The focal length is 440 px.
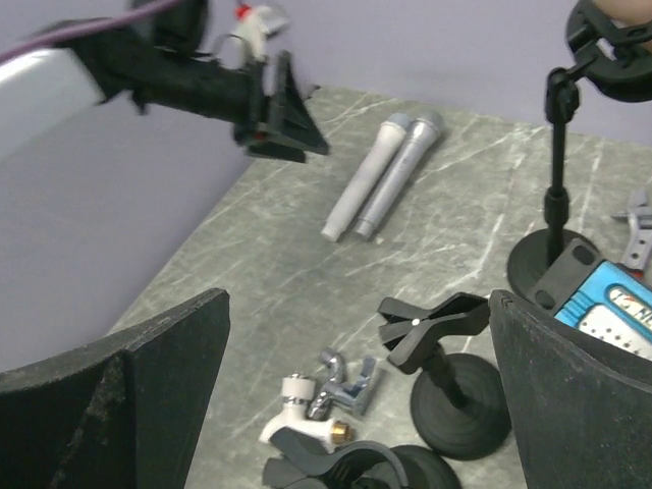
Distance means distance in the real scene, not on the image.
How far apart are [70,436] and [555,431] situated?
3.62 inches

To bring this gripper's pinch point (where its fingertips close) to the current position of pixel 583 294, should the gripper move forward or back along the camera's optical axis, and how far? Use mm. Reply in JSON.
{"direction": "forward", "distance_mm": 64}

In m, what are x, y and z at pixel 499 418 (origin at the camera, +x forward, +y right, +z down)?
(0.428, 0.175, 0.175)

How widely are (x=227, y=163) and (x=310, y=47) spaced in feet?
0.879

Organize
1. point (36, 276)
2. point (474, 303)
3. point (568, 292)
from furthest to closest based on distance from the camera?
point (36, 276), point (474, 303), point (568, 292)

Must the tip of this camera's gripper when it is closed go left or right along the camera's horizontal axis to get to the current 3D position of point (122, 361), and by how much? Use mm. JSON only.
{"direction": "left", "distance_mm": 51}

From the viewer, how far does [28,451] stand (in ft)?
0.230

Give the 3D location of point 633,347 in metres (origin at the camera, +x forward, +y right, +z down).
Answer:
(0.195, 0.146, 0.049)

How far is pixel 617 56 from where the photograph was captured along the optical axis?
25.5 centimetres

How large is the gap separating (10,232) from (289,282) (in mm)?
376

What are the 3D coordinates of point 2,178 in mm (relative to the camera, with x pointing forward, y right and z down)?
(610, -412, -84)

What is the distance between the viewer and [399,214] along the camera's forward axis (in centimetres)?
63.7

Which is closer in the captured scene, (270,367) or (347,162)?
(270,367)

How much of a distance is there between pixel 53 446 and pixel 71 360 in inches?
0.86

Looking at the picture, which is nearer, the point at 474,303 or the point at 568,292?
the point at 568,292

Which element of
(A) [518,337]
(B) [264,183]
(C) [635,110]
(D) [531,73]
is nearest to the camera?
(A) [518,337]

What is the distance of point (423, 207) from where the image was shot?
0.628m

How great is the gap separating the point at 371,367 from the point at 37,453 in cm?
45.2

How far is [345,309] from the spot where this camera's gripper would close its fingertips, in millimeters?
445

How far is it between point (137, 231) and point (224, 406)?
1.123 ft

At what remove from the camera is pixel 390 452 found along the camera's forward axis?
241mm

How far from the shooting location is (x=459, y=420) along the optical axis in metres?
0.440

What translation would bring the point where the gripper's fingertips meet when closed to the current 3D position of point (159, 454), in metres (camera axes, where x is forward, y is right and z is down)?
(-0.041, -0.049, 0.031)

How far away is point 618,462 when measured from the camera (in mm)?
64

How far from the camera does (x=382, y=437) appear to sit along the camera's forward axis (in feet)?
1.578

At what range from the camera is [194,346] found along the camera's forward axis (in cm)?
12.6

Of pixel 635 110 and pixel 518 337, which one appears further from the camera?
pixel 635 110
